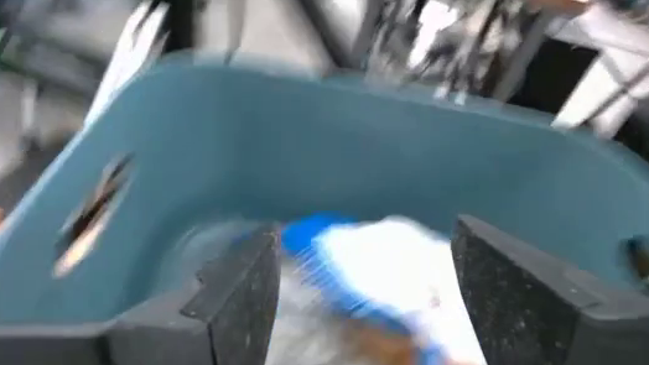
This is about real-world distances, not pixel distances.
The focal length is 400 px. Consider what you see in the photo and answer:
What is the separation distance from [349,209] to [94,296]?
0.156m

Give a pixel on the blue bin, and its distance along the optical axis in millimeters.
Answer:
[333,150], 243 millimeters

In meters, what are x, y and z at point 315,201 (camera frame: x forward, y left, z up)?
(0.265, 0.006, -0.012)

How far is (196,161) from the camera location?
22.9cm

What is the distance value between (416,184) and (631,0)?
4.418 m

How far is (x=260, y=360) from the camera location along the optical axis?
0.086 meters

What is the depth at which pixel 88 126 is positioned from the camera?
0.492 feet

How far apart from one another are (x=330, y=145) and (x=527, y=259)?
17.1 centimetres

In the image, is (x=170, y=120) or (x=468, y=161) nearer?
(x=170, y=120)

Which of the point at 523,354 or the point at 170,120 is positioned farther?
the point at 170,120

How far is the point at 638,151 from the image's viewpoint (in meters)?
0.249

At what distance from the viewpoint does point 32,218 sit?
0.126 meters

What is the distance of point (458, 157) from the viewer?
0.251 m

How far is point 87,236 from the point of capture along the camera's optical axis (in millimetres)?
158

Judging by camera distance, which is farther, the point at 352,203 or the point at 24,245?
the point at 352,203

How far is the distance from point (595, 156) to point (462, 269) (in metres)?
0.191

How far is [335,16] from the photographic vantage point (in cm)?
24.3

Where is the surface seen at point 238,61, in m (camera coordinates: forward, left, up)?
(0.213, 0.046, 0.065)
